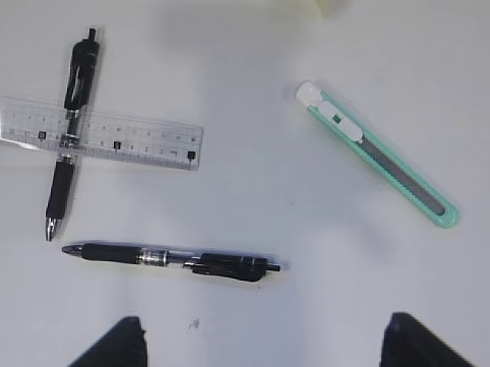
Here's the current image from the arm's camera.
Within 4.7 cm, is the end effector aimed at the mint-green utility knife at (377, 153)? no
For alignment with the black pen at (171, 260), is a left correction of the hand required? yes
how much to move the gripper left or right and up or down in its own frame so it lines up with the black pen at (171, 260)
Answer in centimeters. 5.5 cm to the left, then 8.3 cm down
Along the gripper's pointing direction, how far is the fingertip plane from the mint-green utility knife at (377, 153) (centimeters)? approximately 20.0 cm
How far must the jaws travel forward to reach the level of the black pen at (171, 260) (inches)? approximately 7.4 in
